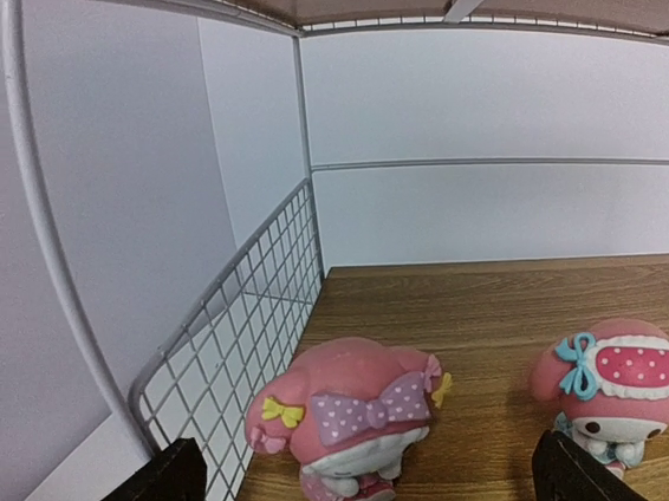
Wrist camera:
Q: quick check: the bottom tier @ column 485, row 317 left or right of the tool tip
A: Right
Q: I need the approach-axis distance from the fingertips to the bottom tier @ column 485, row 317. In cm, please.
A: 11.1 cm
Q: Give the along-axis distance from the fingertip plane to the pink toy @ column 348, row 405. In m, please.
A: 0.008 m
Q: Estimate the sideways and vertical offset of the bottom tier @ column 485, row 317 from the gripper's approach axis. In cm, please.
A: Right 6.3 cm and down 3.2 cm
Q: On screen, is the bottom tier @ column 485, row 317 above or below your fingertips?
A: Above
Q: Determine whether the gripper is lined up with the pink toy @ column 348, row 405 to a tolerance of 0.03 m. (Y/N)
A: Y
